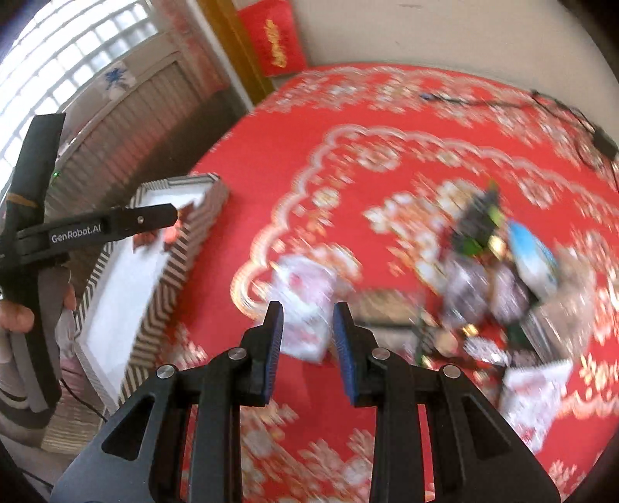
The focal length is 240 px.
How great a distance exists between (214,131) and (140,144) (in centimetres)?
22.8

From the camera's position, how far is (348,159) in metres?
0.262

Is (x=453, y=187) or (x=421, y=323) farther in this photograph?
(x=453, y=187)

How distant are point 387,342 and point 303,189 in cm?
18.4

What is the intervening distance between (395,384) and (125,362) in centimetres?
32.3

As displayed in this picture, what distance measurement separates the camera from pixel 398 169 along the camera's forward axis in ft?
0.766

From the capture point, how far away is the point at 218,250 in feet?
0.833

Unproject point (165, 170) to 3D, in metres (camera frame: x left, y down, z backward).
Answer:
(0.354, -0.207, -0.493)

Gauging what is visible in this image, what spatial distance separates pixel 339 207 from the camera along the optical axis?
23.1cm

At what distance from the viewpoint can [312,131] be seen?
1.029 ft

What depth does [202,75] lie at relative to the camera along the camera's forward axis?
465 mm

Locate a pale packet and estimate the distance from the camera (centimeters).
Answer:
(305, 298), 17.6 centimeters

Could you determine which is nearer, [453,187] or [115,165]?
[453,187]

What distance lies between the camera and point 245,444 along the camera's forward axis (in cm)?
14.5

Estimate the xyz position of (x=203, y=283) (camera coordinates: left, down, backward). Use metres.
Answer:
(0.111, 0.032, -0.238)

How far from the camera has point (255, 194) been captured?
280 mm

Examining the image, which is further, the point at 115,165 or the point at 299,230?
the point at 115,165

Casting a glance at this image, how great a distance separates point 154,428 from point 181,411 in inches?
0.73
